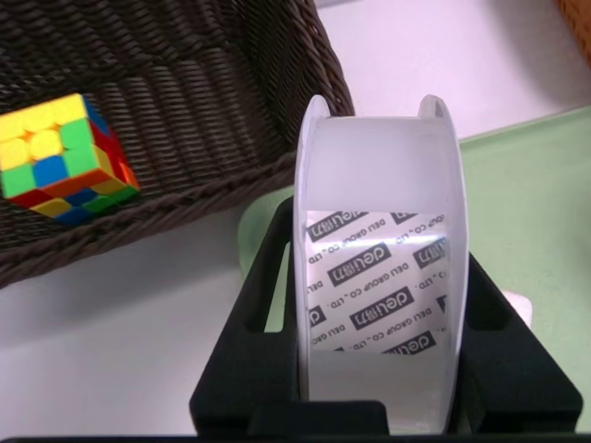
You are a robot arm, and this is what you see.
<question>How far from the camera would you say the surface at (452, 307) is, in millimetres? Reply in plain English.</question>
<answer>Maybe 115 mm.</answer>
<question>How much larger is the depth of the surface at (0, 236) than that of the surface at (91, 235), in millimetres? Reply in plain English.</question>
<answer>94 mm.</answer>
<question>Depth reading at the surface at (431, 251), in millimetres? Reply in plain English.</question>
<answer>The surface at (431, 251) sits about 117 mm away.</answer>
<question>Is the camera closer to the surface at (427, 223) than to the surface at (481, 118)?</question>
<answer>yes</answer>
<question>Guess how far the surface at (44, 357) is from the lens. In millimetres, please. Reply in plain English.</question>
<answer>The camera is 287 mm from the surface at (44, 357).</answer>
